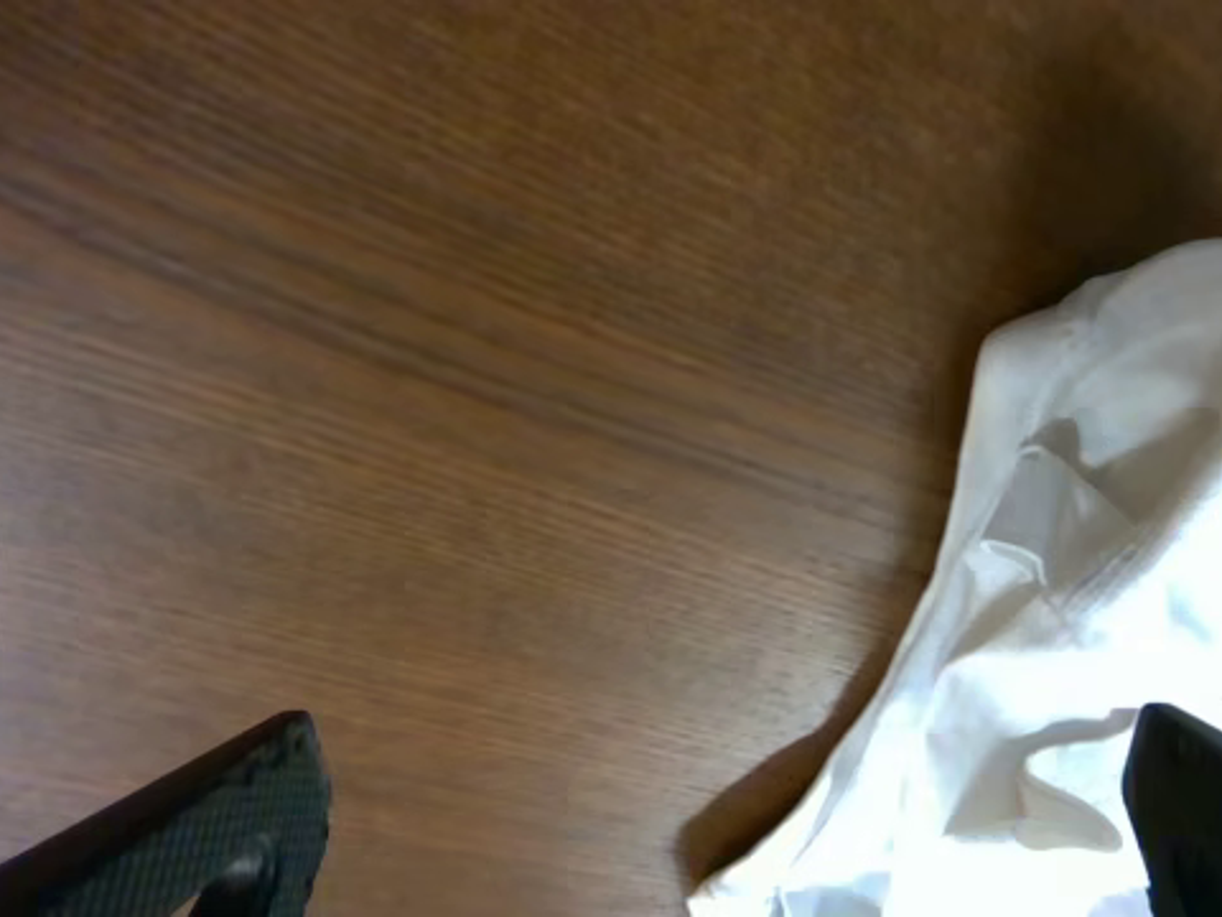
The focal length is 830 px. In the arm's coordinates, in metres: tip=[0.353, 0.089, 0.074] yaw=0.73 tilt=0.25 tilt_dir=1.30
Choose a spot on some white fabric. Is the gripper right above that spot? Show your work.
White fabric: at (1197, 561)
Going straight down, the gripper lands at: (646, 489)
Gap right in the picture ~ 0.111 m
Gap up in the picture ~ -0.011 m
Picture right, in the arm's axes = (cos(yaw), sin(yaw)) = (cos(0.73), sin(0.73)) = (0.745, 0.667)
Picture up, in the arm's axes = (-sin(yaw), cos(yaw)) = (-0.667, 0.745)
Move = gap right * picture right + gap up * picture up = 0.111 * (0.745, 0.667) + (-0.011) * (-0.667, 0.745) = (0.090, 0.066) m
New position = tip + move = (0.353, 0.089) + (0.090, 0.066) = (0.443, 0.155) m
Distance to move = sqrt(0.090**2 + 0.066**2) = 0.112 m
Lined up (within 0.02 m)? 0.112 >= 0.02, so no
